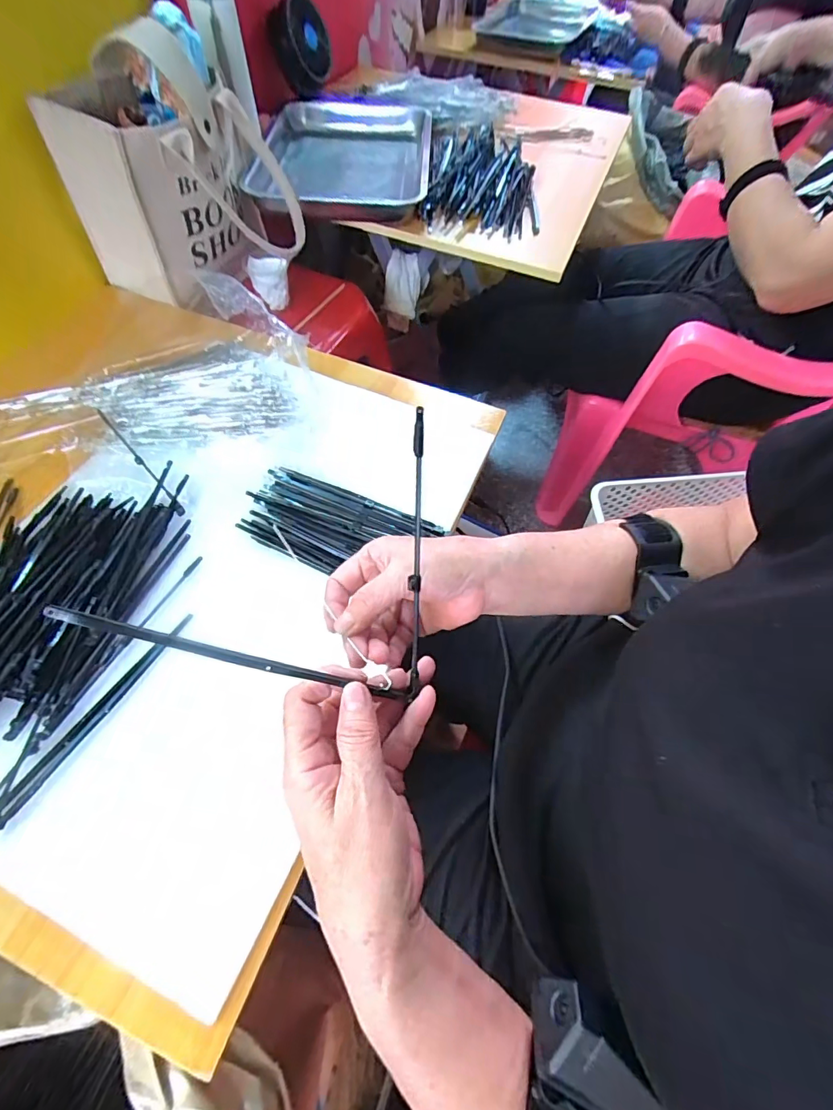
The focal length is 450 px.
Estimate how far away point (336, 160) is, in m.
0.695
